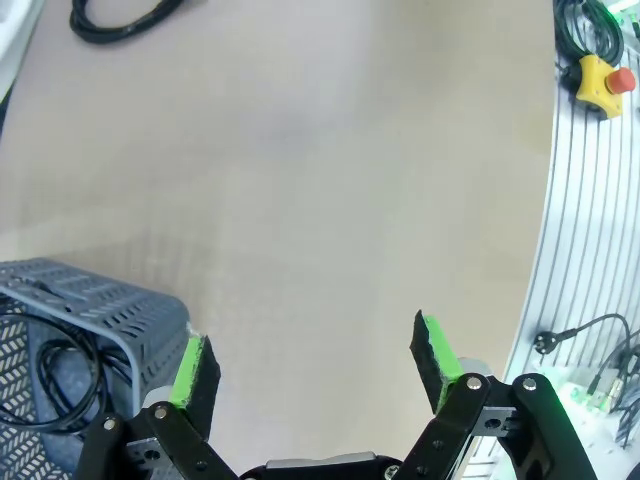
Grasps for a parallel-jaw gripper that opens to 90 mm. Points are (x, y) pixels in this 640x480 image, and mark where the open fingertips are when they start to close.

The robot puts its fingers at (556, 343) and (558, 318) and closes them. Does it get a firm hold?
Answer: Yes

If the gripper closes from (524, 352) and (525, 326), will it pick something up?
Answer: No

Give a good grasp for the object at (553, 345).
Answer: [[560, 314], [563, 342]]

